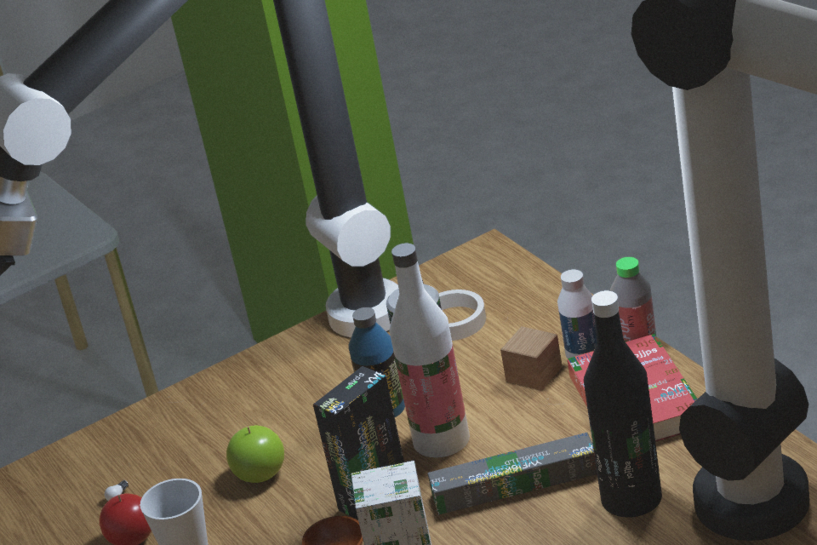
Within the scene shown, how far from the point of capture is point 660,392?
2.535 meters

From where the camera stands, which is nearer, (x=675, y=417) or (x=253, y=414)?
(x=675, y=417)

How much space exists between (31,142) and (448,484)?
66.5 cm

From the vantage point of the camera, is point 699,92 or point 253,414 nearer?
point 699,92

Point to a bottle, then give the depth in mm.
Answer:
(425, 364), 2468 mm

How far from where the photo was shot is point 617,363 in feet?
7.485

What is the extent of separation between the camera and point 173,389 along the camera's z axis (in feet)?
9.123

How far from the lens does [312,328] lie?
2852mm

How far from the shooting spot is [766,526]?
90.55 inches

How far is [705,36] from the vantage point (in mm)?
1953

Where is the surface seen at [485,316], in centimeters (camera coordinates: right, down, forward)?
(11.0, 6.3, 279.3)

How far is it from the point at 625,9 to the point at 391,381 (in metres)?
2.984

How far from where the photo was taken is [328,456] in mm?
2439

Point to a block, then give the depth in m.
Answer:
[531,358], 2.608 m

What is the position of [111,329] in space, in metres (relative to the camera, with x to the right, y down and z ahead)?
(-0.682, 0.132, 4.463)

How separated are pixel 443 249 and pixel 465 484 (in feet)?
6.902

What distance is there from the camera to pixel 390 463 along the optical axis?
2.479 metres

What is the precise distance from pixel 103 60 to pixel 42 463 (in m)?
0.618

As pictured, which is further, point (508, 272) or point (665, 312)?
point (665, 312)
